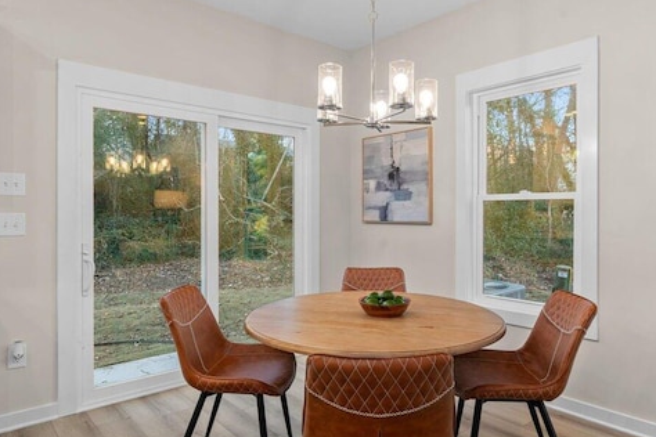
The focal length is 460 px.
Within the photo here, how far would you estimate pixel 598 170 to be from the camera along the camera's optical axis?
2742 millimetres

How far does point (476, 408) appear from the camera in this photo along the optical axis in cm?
203

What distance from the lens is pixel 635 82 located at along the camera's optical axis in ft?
8.46

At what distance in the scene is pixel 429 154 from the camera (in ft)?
12.2

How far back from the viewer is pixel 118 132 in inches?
126

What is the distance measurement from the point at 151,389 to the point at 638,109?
3615 millimetres

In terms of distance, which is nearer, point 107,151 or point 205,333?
point 205,333

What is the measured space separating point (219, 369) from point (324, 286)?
2.12m

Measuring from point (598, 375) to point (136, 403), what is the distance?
2969mm

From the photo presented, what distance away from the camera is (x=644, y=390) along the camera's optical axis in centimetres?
254

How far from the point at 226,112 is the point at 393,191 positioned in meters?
1.56

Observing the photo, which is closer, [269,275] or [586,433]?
[586,433]

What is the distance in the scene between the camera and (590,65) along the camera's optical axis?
2766mm

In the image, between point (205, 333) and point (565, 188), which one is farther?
point (565, 188)

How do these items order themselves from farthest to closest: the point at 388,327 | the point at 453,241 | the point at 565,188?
the point at 453,241, the point at 565,188, the point at 388,327

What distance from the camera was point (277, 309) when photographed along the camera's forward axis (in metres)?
2.40

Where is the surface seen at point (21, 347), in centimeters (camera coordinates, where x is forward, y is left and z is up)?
(278, 180, -76)

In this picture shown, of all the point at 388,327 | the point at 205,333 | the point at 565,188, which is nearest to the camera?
the point at 388,327

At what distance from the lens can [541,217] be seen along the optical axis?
3.11 m

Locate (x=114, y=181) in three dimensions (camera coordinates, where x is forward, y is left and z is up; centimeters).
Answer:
(319, 145, 25)

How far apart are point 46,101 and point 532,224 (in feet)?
10.7

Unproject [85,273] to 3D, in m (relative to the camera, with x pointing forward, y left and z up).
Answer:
(3.03, 1.56, -0.35)

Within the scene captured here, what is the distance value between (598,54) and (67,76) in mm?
3275
